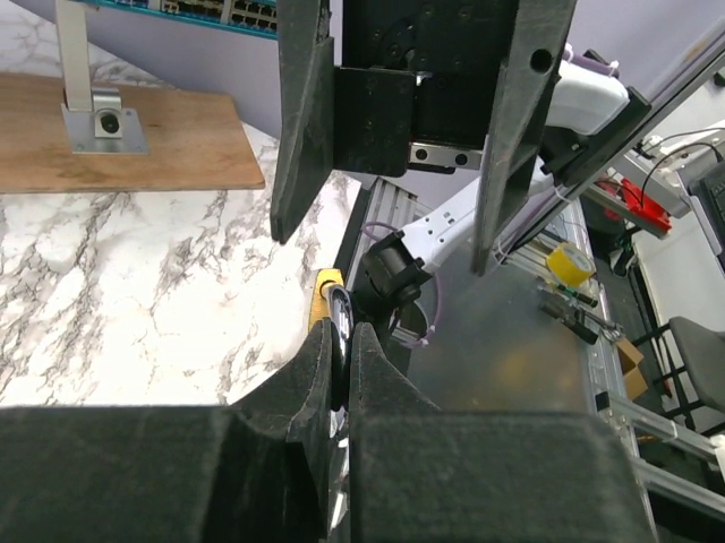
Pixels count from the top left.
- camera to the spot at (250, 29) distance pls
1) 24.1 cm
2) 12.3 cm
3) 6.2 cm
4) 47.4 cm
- 4
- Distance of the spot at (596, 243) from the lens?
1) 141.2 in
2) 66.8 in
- 2
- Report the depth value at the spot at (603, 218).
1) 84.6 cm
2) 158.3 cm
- 2
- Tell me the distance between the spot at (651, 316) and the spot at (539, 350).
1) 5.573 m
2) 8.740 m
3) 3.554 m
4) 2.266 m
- 4
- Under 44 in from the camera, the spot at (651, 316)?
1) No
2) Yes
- 1
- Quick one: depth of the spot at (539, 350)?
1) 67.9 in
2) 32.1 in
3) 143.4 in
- 2
